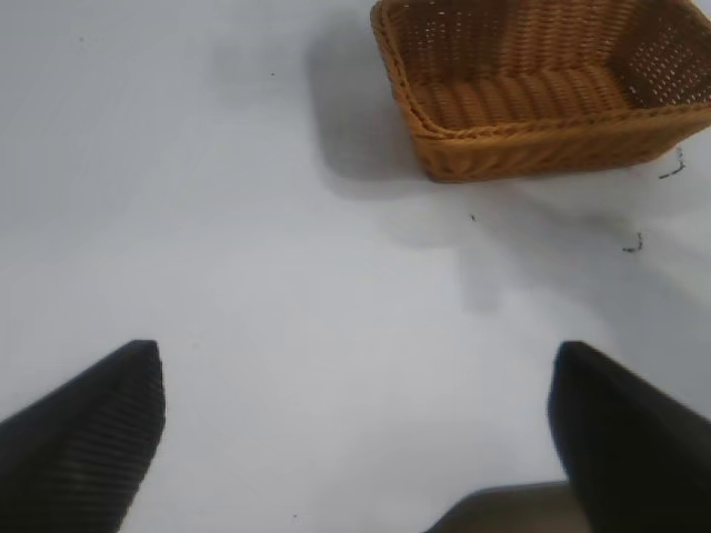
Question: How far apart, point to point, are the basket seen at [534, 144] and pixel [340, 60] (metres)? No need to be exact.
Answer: My estimate is 0.22 m.

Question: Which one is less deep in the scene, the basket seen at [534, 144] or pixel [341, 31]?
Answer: The nearer one is the basket seen at [534, 144].

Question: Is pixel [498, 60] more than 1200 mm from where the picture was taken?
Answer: no

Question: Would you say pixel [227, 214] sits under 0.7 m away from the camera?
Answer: yes

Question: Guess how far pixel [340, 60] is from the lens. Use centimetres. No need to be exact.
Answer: Maybe 52 cm.

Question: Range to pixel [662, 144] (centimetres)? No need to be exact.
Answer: I'd say 43 cm.

